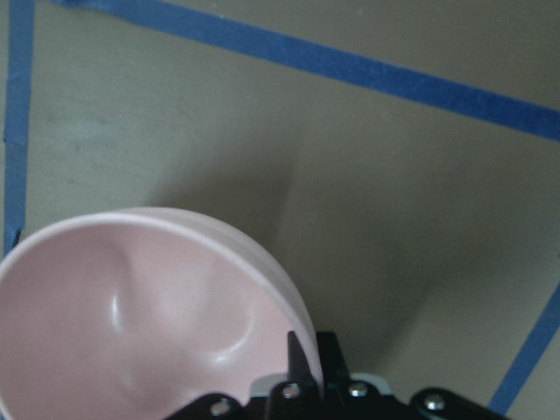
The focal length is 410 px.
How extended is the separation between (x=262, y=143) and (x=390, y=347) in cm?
10.7

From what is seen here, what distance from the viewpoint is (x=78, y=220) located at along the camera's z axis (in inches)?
5.56

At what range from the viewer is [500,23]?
0.444 feet

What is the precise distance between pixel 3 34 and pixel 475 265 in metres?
0.206

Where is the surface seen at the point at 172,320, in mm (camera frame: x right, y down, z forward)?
(-51, 52, 192)

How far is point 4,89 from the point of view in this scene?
0.162m

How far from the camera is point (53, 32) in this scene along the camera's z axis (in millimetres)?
152

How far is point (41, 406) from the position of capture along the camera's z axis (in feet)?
0.525

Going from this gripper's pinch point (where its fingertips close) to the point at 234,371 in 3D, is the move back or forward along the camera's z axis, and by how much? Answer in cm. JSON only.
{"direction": "forward", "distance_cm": 2.8}

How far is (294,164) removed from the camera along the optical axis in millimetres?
159

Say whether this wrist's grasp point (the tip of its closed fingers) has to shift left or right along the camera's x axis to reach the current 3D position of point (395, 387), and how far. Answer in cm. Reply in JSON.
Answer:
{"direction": "right", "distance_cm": 4.1}

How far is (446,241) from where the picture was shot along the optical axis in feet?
0.534

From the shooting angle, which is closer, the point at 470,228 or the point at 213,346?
the point at 470,228

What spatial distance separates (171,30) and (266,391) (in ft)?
0.418

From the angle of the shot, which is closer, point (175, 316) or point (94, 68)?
point (94, 68)

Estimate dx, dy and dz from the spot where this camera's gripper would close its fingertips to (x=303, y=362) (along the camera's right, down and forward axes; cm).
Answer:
(-0.5, -0.9, -2.8)

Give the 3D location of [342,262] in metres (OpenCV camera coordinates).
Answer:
(0.026, 0.022, 0.170)

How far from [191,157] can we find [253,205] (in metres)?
0.031

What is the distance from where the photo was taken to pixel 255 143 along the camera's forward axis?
6.22 inches

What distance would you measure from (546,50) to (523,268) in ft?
0.270

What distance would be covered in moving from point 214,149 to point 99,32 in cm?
6.0

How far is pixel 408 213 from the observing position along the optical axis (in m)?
0.161

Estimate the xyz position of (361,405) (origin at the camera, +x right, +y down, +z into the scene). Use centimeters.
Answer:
(2.1, 5.1, 10.6)

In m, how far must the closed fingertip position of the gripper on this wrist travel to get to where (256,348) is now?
0.035
